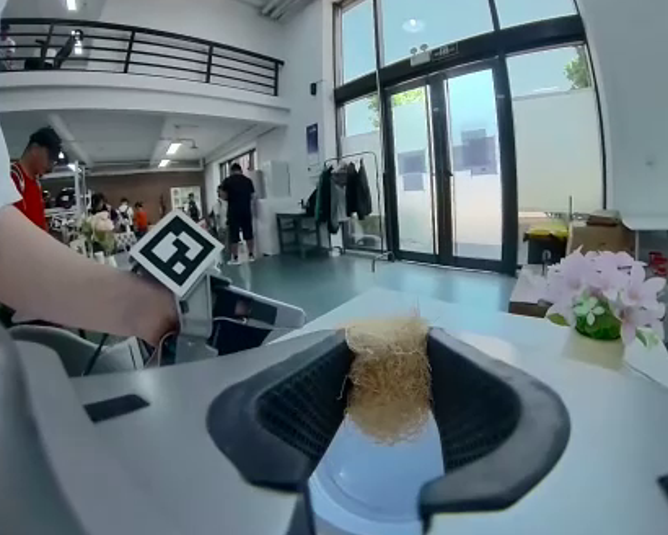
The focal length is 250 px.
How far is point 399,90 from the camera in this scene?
2.553 metres

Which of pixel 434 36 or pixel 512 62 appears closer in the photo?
pixel 512 62

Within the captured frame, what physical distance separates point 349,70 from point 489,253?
335.7 cm

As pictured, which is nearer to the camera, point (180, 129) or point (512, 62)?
point (512, 62)

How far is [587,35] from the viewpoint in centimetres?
79.2

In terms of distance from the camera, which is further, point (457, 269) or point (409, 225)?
point (409, 225)

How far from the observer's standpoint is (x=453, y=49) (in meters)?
1.828

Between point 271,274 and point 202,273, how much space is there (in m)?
3.222

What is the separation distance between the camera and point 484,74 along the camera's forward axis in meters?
1.747

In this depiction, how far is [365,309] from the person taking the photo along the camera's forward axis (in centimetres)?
61.8

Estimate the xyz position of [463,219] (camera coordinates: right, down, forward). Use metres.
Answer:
(1.460, -0.505, 2.494)

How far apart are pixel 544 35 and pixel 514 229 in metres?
2.092

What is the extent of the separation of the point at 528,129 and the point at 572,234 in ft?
3.889

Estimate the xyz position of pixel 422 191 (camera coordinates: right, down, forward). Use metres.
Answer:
(1.076, -0.910, 2.765)

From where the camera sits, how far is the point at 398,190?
119.48 inches

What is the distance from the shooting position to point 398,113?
2.684 meters

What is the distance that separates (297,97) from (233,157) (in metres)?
3.098

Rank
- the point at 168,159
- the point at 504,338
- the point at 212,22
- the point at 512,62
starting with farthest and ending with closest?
1. the point at 168,159
2. the point at 212,22
3. the point at 512,62
4. the point at 504,338

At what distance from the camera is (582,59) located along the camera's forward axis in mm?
987

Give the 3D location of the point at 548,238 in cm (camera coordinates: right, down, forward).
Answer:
(181.7, -15.3, 161.4)

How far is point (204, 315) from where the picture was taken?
0.227m

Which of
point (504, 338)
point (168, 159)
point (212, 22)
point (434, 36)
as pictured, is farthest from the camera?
point (168, 159)

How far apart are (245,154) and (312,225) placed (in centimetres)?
325.8
